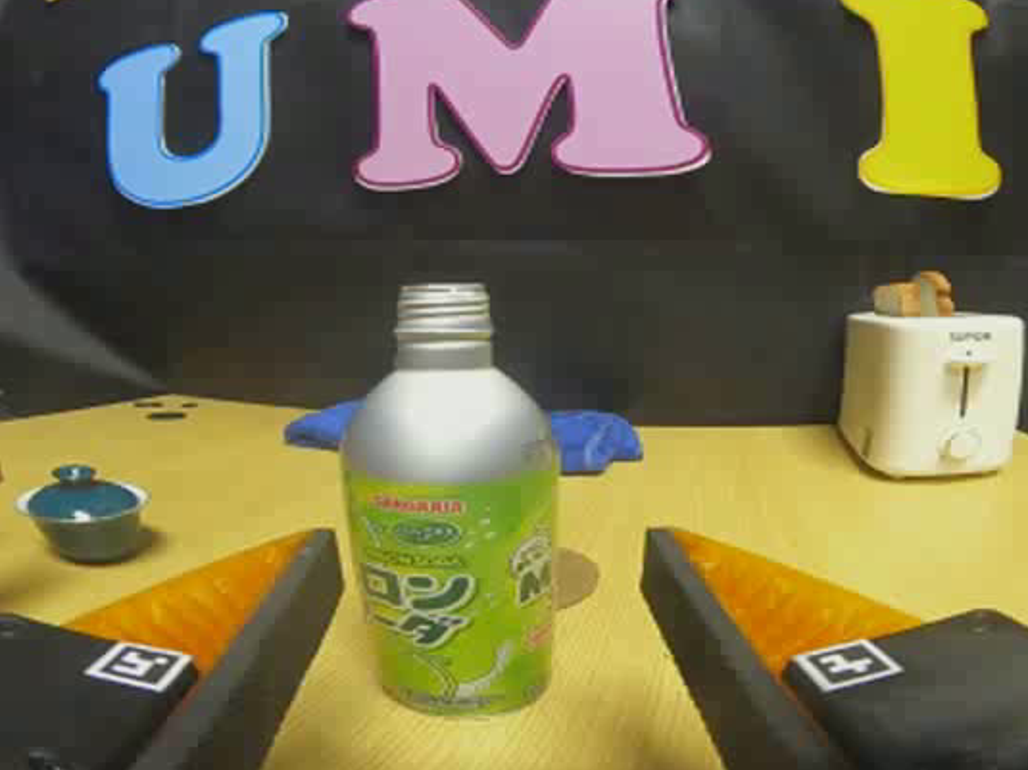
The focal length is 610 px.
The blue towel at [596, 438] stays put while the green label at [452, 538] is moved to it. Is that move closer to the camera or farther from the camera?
farther
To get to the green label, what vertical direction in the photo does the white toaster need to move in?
down
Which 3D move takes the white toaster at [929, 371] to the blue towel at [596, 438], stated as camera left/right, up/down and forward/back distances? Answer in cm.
25.6 to the left; 8.2 down; 16.4 forward
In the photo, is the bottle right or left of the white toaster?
left
